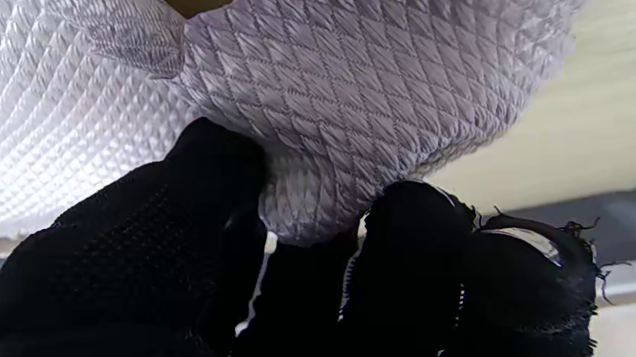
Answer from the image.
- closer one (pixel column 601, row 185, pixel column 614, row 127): pixel column 614, row 127
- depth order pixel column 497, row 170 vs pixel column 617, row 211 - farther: pixel column 617, row 211
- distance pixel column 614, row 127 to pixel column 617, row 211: 40.4 centimetres
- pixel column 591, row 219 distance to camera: 59.3 centimetres
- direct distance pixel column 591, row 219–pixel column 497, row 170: 36.6 centimetres
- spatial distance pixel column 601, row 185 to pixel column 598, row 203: 8.7 centimetres
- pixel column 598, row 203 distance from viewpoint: 59.1 centimetres
